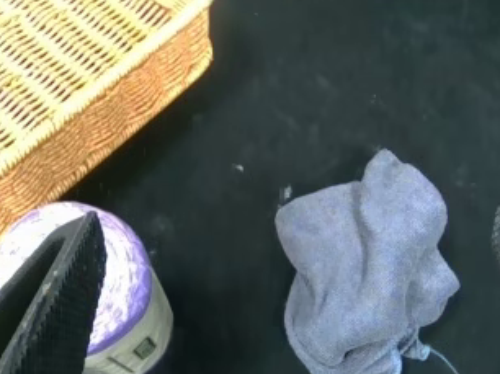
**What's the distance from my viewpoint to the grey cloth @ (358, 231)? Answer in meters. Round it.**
About 0.28 meters.

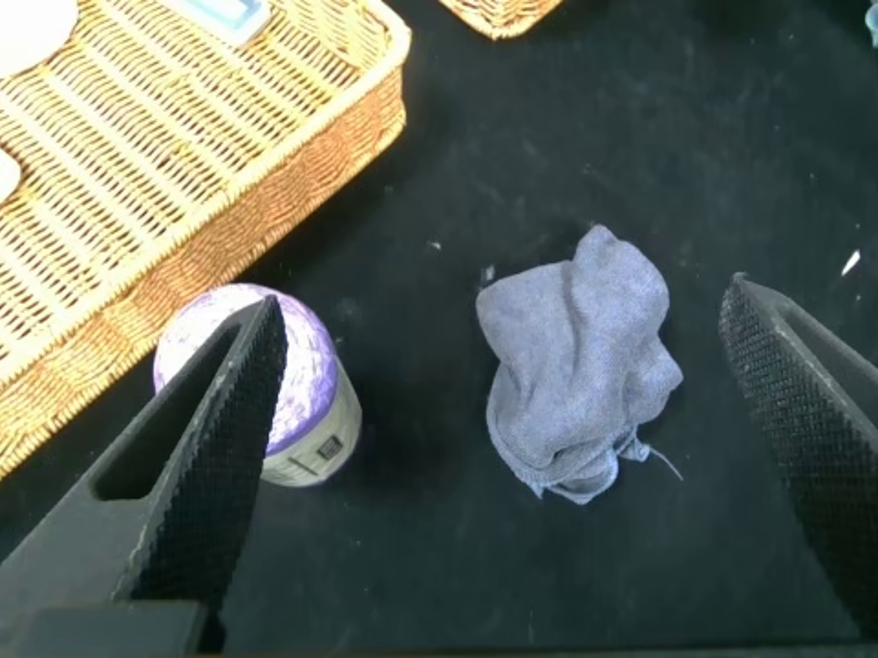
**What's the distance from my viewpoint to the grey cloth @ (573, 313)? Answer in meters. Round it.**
About 0.28 meters.

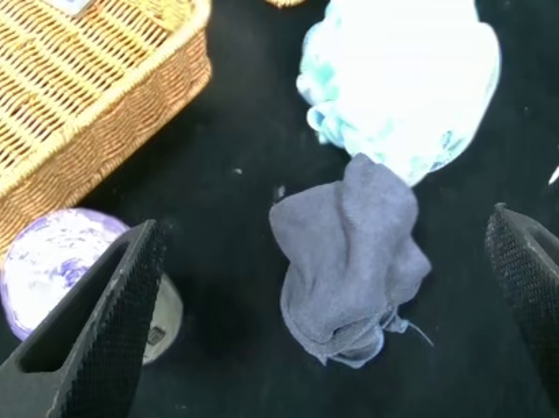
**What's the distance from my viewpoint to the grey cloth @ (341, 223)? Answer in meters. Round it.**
About 0.27 meters.

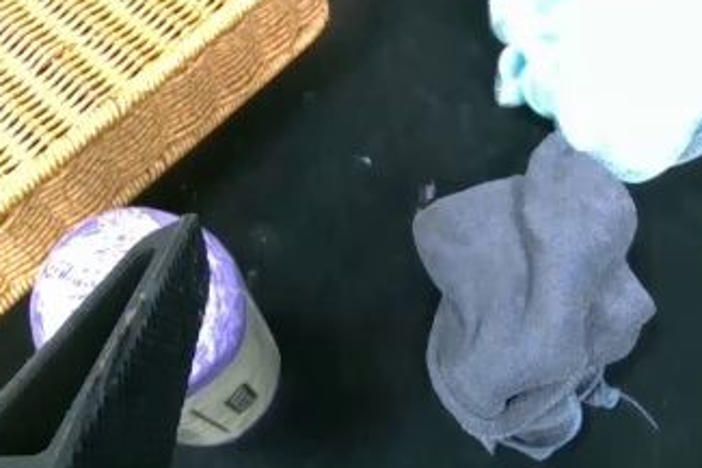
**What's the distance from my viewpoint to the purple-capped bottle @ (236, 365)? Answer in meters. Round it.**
About 0.22 meters.

